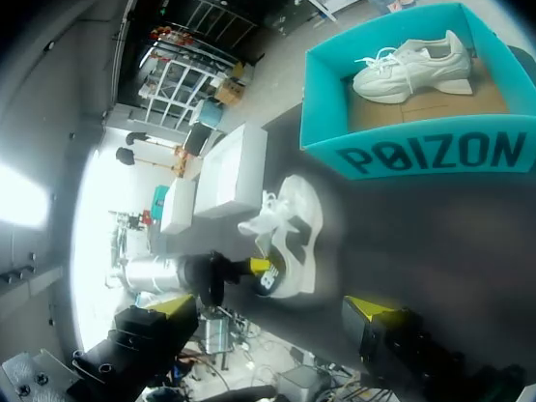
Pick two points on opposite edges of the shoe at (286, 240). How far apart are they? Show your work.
Physical size ≈ 22.3 cm
Endpoints: (274, 196), (300, 291)
Size in the image = √((300 − 274)² + (291 − 196)²) = 98 px
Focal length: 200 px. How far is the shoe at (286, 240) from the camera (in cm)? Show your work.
Distance from the camera = focal length × physical size ÷ size in the image = 200 × 22.3 ÷ 98 = 45.5 cm
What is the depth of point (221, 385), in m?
2.138
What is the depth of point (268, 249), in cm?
42.9
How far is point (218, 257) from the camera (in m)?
0.417
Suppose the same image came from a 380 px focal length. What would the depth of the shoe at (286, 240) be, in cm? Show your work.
Distance from the camera = focal length × physical size ÷ size in the image = 380 × 22.3 ÷ 98 = 86.5 cm
